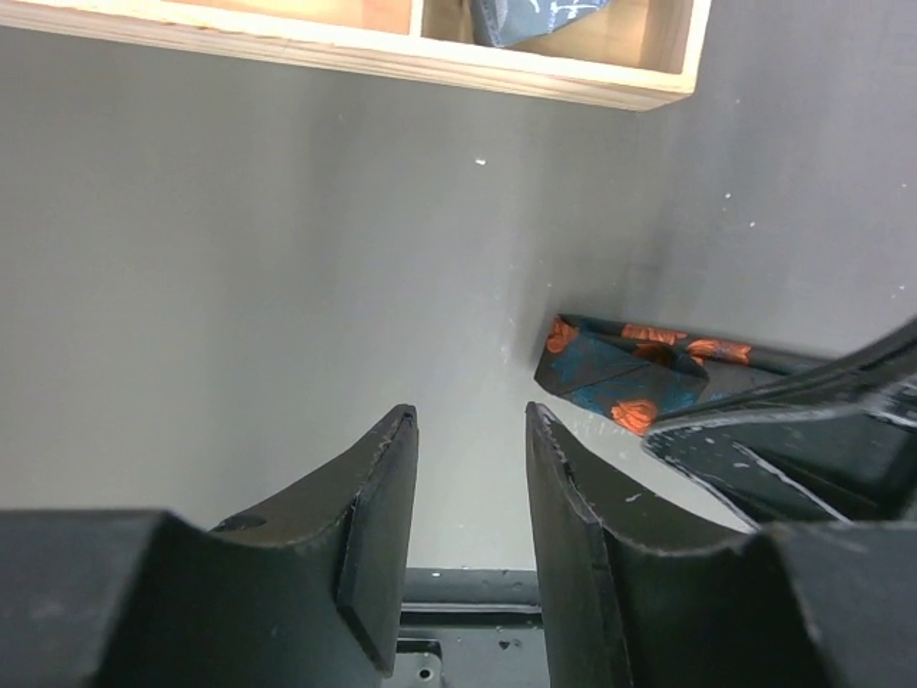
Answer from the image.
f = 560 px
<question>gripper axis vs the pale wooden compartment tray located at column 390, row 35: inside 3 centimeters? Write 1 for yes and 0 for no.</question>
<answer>0</answer>
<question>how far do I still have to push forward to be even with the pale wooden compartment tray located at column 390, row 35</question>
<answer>Roughly 14.0 centimeters ahead of the tips.</answer>
